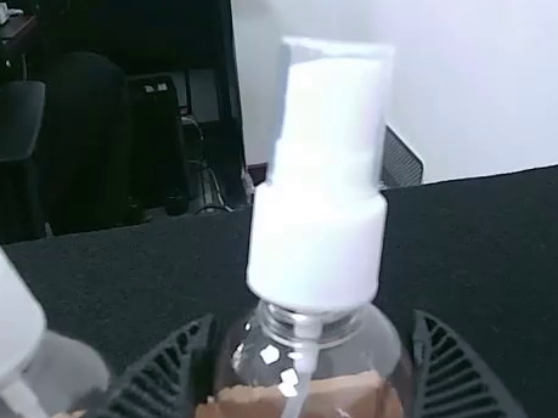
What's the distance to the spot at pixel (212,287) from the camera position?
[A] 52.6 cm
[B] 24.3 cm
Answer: [B]
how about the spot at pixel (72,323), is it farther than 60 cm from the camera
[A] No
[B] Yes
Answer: [A]
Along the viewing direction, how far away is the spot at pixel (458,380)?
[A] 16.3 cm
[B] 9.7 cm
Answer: [B]
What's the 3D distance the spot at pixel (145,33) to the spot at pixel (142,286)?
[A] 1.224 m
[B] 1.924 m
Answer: [A]
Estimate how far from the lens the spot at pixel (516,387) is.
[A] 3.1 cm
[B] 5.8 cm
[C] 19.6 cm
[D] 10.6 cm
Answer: [C]
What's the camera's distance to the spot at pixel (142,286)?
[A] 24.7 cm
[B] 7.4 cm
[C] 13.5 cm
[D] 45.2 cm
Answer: [A]
